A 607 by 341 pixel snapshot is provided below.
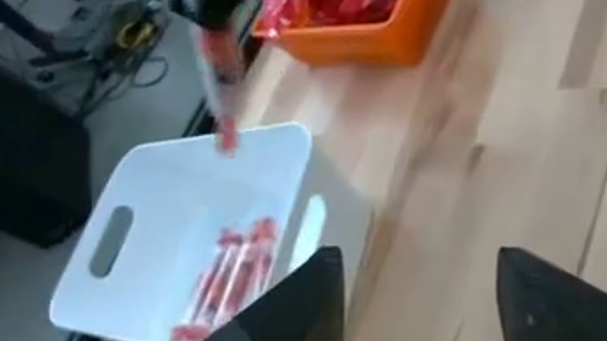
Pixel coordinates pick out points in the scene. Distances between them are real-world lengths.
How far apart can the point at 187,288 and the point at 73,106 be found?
2892mm

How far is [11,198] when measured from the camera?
2.270m

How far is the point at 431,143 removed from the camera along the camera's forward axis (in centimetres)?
38.3

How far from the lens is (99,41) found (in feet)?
10.690

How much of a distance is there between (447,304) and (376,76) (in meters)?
0.204

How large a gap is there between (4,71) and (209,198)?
8.377 ft

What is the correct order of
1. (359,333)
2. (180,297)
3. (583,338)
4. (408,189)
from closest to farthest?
(583,338), (359,333), (408,189), (180,297)

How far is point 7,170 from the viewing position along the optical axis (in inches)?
87.69

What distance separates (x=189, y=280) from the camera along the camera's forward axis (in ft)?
1.488

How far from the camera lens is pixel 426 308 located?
32.2 centimetres

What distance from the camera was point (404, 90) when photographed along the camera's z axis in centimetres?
42.6

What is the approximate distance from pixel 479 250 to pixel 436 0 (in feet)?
0.683

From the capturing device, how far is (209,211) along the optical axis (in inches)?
18.58

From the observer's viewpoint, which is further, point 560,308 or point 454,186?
point 454,186

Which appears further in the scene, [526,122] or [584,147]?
[526,122]

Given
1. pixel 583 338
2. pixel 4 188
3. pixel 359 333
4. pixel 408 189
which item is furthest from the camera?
pixel 4 188

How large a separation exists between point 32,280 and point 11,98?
2.509 feet

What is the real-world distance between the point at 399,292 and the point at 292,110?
0.213m

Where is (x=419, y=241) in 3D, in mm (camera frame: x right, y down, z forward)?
(72, 44, 349)

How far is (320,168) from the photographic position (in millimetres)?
332

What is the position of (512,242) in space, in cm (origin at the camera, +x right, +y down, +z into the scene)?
(11.7, 4.1, 30.9)

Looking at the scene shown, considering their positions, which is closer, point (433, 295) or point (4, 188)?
point (433, 295)

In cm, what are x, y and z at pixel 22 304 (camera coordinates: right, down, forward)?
(-111.1, 53.5, 241.0)
